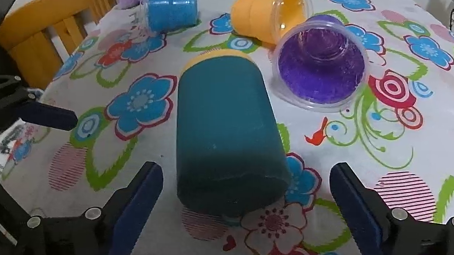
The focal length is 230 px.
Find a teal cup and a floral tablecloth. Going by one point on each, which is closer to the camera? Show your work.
Teal cup: pixel (227, 134), depth ≈ 11.8 cm
Floral tablecloth: pixel (437, 131), depth ≈ 15.9 cm
Comparison: 11.8 < 15.9
Closer to the camera: teal cup
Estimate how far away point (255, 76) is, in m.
0.161
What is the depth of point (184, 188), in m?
0.109
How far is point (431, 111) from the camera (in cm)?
17.6
